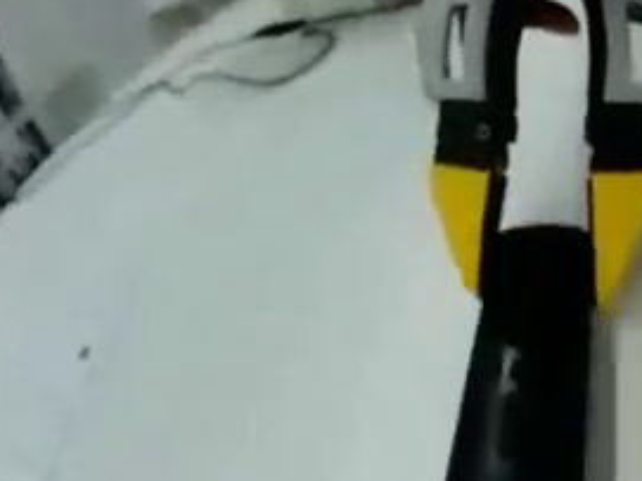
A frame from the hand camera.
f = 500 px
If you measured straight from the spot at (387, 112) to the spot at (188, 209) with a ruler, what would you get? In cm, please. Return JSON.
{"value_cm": 17}
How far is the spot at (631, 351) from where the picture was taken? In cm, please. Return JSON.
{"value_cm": 15}
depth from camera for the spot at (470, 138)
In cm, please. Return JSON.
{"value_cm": 15}
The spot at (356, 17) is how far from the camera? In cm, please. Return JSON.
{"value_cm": 61}
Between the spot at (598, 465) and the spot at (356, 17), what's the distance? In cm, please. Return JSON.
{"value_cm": 60}
